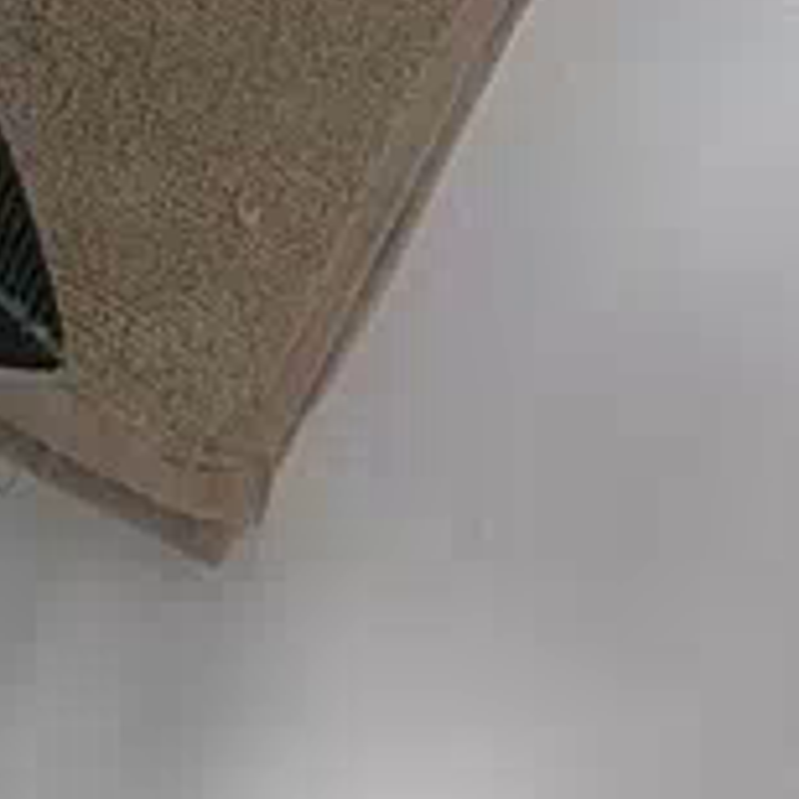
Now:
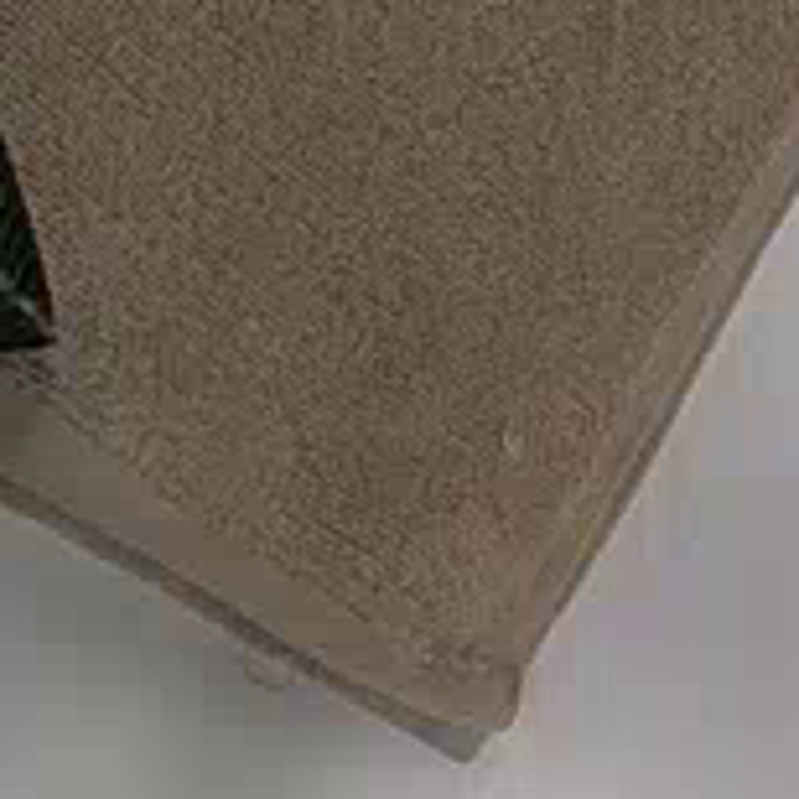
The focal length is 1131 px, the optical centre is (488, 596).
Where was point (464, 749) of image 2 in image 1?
[211, 550]
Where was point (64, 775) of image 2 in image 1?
out of view
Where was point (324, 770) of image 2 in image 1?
[53, 575]
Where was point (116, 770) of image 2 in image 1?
out of view
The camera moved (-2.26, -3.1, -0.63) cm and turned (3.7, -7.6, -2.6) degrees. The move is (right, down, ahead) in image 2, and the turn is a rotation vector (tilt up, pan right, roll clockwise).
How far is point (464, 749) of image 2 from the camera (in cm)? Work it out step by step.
Match in image 1: (211, 550)
Lens distortion: small
Corrected for the turn = (211, 550) rotated by (-3.7, 7.6, 2.6) degrees = (367, 615)
Shift in y = 615 - 749 = -134 px
Pixels from centre = 615 - 596 = 19 px
Depth = (focal length * move down - pixels from centre * move ahead) / shift = (1131 * (-3.1) - 19 * (-0.63)) / (-134) = (-3506.1 - (-11.97)) / (-134) = -3494.13 / (-134) = 26.1 cm
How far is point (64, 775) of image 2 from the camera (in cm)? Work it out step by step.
Match in image 1: out of view, so can't triangulate
Depth: about 23.0 cm
